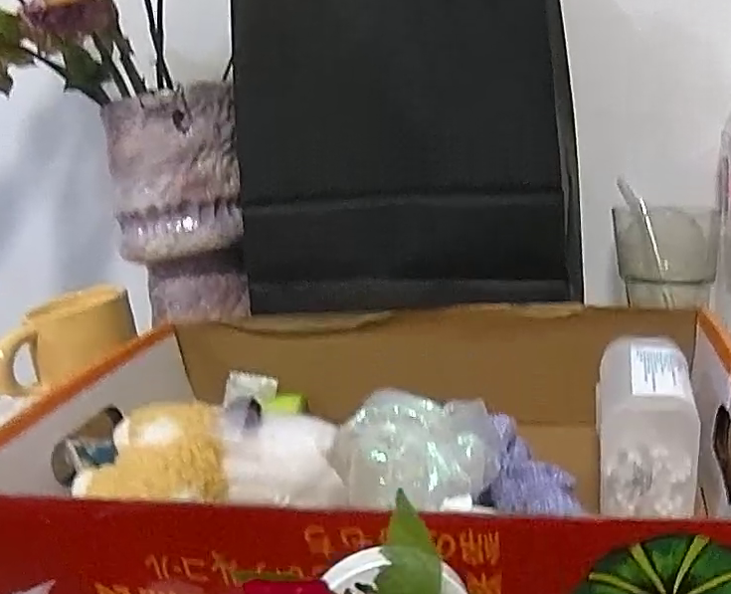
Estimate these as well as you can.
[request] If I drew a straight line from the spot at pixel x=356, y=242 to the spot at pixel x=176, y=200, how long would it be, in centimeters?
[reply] 16.2 cm.
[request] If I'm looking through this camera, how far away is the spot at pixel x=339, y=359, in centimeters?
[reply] 44.1 cm.
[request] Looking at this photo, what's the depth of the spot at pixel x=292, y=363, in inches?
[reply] 17.8 in.
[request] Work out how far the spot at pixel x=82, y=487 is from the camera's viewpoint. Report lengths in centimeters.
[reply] 28.7 cm.
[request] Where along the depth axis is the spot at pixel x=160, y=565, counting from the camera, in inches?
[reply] 9.1 in.
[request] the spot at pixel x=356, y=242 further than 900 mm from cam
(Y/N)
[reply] N.
